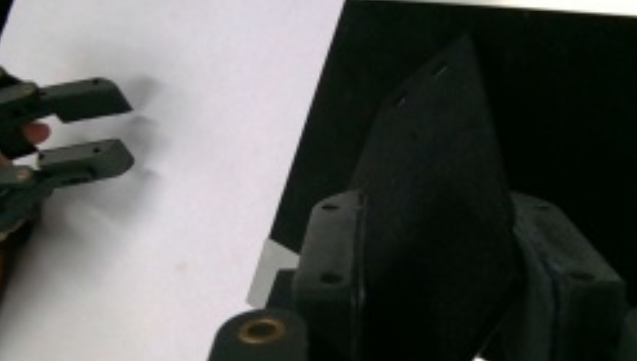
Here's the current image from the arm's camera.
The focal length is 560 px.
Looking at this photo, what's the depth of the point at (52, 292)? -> 0.350m
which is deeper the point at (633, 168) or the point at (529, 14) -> the point at (529, 14)
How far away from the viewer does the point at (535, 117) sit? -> 0.167m
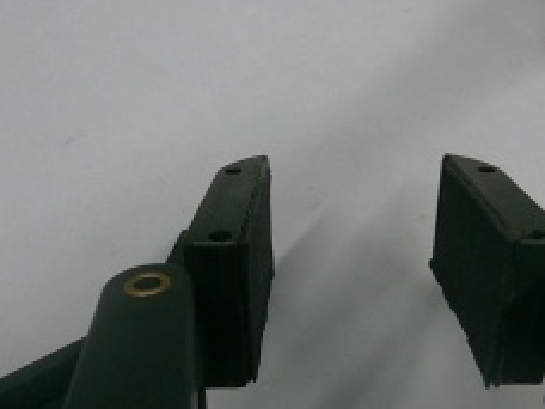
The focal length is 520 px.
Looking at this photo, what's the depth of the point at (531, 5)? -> 0.157m
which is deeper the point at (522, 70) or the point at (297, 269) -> the point at (522, 70)
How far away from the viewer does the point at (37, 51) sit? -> 0.154m
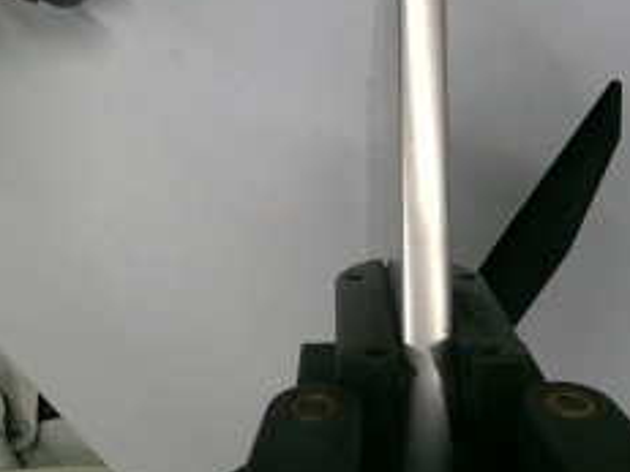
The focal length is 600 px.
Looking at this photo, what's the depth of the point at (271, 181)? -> 0.274m
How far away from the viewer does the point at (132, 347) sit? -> 0.283m
